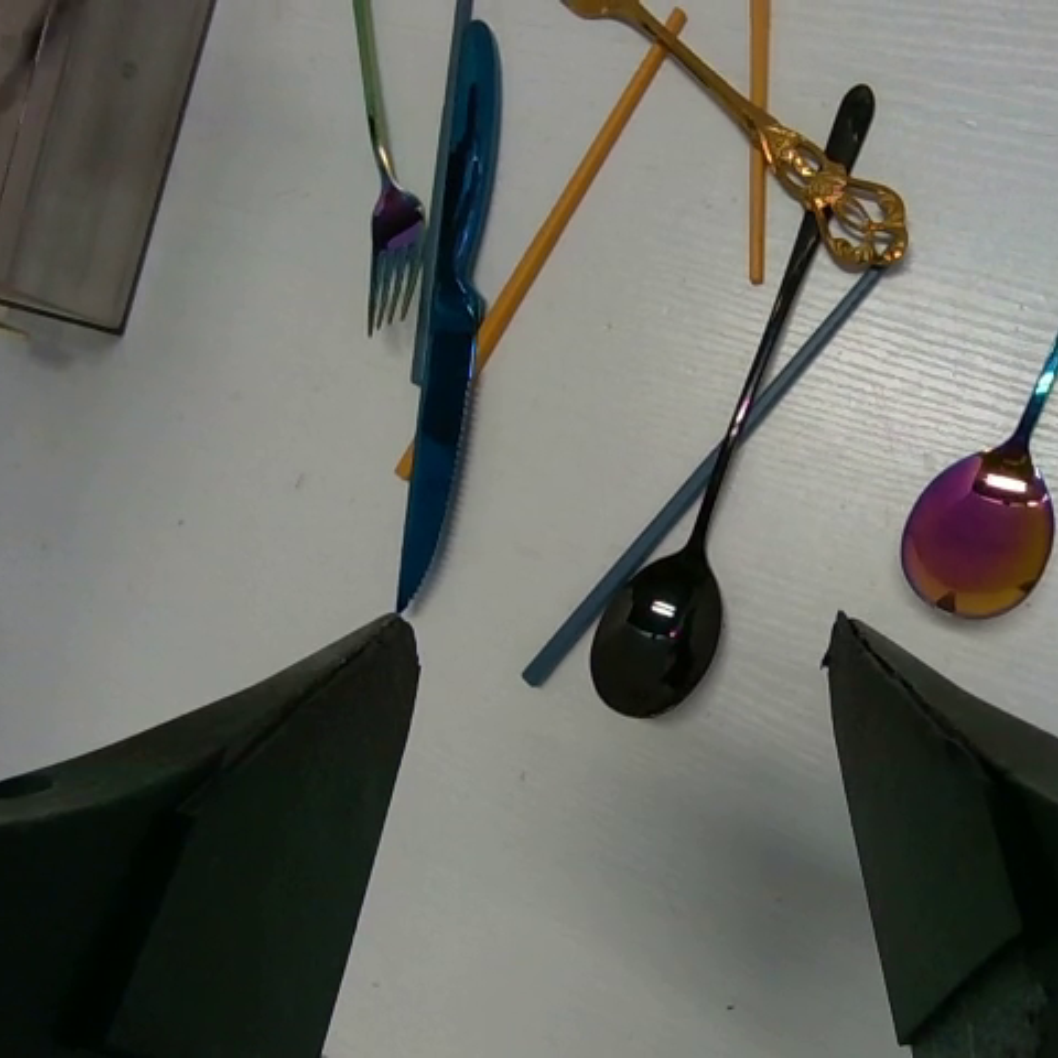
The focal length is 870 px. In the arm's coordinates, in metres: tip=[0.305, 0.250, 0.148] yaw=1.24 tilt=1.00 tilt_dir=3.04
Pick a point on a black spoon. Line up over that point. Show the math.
Black spoon: at (657, 631)
Where the gripper would land: (777, 625)
Gap right in the image ≈ -0.033 m
Gap up in the image ≈ -0.002 m
Image right, in the arm's axes = (cos(yaw), sin(yaw)) = (cos(1.24), sin(1.24)) = (0.325, 0.946)
Image up, in the arm's axes = (-sin(yaw), cos(yaw)) = (-0.946, 0.325)
Move = gap right × image right + gap up × image up = -0.033 × (0.325, 0.946) + (-0.002) × (-0.946, 0.325) = (-0.009, -0.032) m
Target = tip + move = (0.305, 0.250) + (-0.009, -0.032) = (0.296, 0.218) m
Length of the move = √((-0.009)² + (-0.032)²) = 0.033 m
Lined up before moving (within 0.02 m)? 0.033 ≥ 0.02, so no
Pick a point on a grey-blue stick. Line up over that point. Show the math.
Grey-blue stick: at (695, 486)
Where the gripper would land: (777, 625)
Gap right in the image ≈ -0.027 m
Gap up in the image ≈ 0.046 m
Image right, in the arm's axes = (cos(yaw), sin(yaw)) = (cos(1.24), sin(1.24)) = (0.325, 0.946)
Image up, in the arm's axes = (-sin(yaw), cos(yaw)) = (-0.946, 0.325)
Move = gap right × image right + gap up × image up = -0.027 × (0.325, 0.946) + 0.046 × (-0.946, 0.325) = (-0.052, -0.011) m
Target = tip + move = (0.305, 0.250) + (-0.052, -0.011) = (0.253, 0.239) m
Length of the move = √((-0.052)² + (-0.011)²) = 0.053 m
Lined up before moving (within 0.02 m)? 0.053 ≥ 0.02, so no
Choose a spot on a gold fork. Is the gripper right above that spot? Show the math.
Gold fork: at (812, 190)
Where the gripper would land: (777, 625)
Gap right in the image ≈ 0.013 m
Gap up in the image ≈ 0.137 m
Image right, in the arm's axes = (cos(yaw), sin(yaw)) = (cos(1.24), sin(1.24)) = (0.325, 0.946)
Image up, in the arm's axes = (-sin(yaw), cos(yaw)) = (-0.946, 0.325)
Move = gap right × image right + gap up × image up = 0.013 × (0.325, 0.946) + 0.137 × (-0.946, 0.325) = (-0.125, 0.057) m
Target = tip + move = (0.305, 0.250) + (-0.125, 0.057) = (0.180, 0.307) m
Length of the move = √((-0.125)² + 0.057²) = 0.137 m
Lined up (within 0.02 m)? 0.137 ≥ 0.02, so no
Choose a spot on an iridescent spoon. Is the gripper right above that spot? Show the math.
Iridescent spoon: at (977, 527)
Where the gripper would land: (777, 625)
Gap right in the image ≈ 0.060 m
Gap up in the image ≈ 0.028 m
Image right, in the arm's axes = (cos(yaw), sin(yaw)) = (cos(1.24), sin(1.24)) = (0.325, 0.946)
Image up, in the arm's axes = (-sin(yaw), cos(yaw)) = (-0.946, 0.325)
Move = gap right × image right + gap up × image up = 0.060 × (0.325, 0.946) + 0.028 × (-0.946, 0.325) = (-0.007, 0.066) m
Target = tip + move = (0.305, 0.250) + (-0.007, 0.066) = (0.298, 0.316) m
Length of the move = √((-0.007)² + 0.066²) = 0.066 m
Lined up (within 0.02 m)? 0.066 ≥ 0.02, so no
